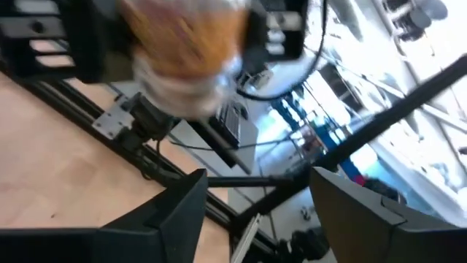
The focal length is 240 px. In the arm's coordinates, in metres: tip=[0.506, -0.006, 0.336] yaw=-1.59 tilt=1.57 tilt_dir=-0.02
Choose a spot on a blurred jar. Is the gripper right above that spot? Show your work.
Blurred jar: at (185, 59)
Going straight down, the gripper lands: below the picture
Offset right in the picture ≈ -0.056 m
Offset up in the picture ≈ -0.012 m, after correcting for the viewing angle (in raw pixels, the point is above the landing spot)
Picture right, in the arm's axes = (cos(yaw), sin(yaw)) = (cos(-1.59), sin(-1.59)) = (-0.019, -1.000)
Picture up, in the arm's axes = (-sin(yaw), cos(yaw)) = (1.000, -0.019)
Move = offset right × picture right + offset up × picture up = -0.056 × (-0.019, -1.000) + (-0.012) × (1.000, -0.019) = (-0.011, 0.056) m
New position = tip + move = (0.506, -0.006) + (-0.011, 0.056) = (0.495, 0.050) m
Distance to move = √((-0.011)² + 0.056²) = 0.057 m
Lined up (within 0.02 m)? 0.057 ≥ 0.02, so no
